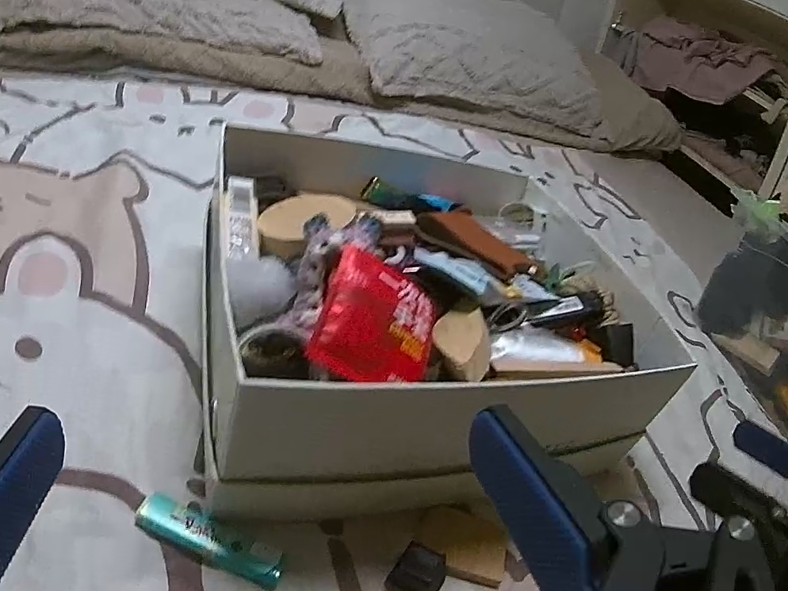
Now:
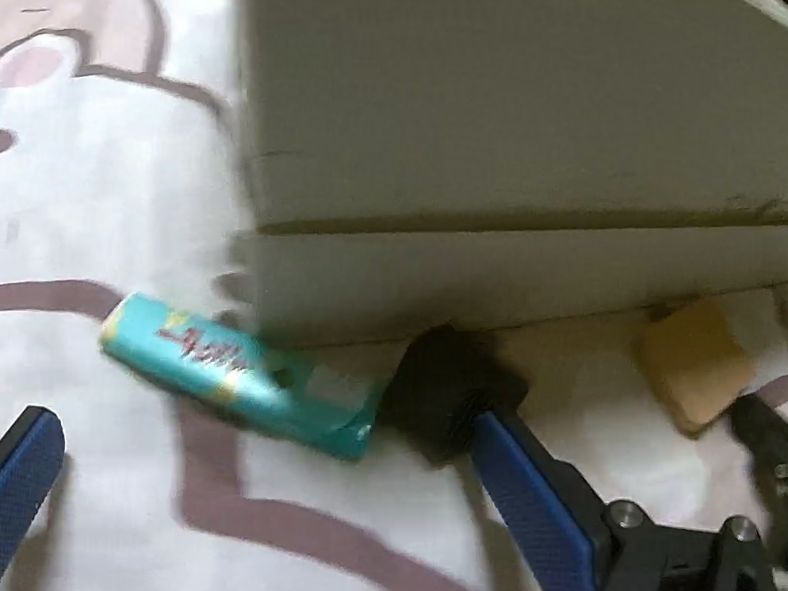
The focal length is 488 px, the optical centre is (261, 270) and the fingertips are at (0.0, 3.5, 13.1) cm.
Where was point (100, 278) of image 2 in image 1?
[119, 474]
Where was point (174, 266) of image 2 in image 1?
[163, 473]
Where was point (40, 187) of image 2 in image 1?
[69, 400]
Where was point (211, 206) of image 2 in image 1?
[184, 436]
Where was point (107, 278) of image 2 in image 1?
[122, 474]
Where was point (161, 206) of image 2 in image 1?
[153, 434]
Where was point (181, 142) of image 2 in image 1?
[163, 381]
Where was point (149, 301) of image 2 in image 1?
[164, 499]
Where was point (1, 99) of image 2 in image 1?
[25, 306]
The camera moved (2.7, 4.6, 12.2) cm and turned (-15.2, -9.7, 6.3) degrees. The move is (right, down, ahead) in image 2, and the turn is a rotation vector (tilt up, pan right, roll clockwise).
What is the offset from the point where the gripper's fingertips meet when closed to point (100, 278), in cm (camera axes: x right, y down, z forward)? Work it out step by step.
Same point in image 1: (119, 474)
Lens distortion: too large to triangulate
Depth by eye ≈ 15.5 cm
Right of the camera ≈ -5.3 cm
Down from the camera ≈ 0.2 cm
From the fingertips = (right, down, depth) − fingertips = (-5.3, 0.2, 15.5) − (0.0, 3.5, 13.1) = (-5.3, -3.3, 2.4) cm
Would closing now pinch that exact spot? no
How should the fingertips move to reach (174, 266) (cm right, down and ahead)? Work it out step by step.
Same point in image 1: (163, 473)
Lens distortion: too large to triangulate
Depth by eye ≈ 15.8 cm
Right of the camera = (x − centre x) × depth ÷ focal length = (174 − 261) × 15.8 ÷ 488 = -2.8 cm
Down from the camera = (y − centre y) × depth ÷ focal length = (266 − 270) × 15.8 ÷ 488 = -0.1 cm
From the fingertips = (right, down, depth) − fingertips = (-2.8, -0.1, 15.8) − (0.0, 3.5, 13.1) = (-2.8, -3.6, 2.7) cm
Would closing now pinch that exact spot? no
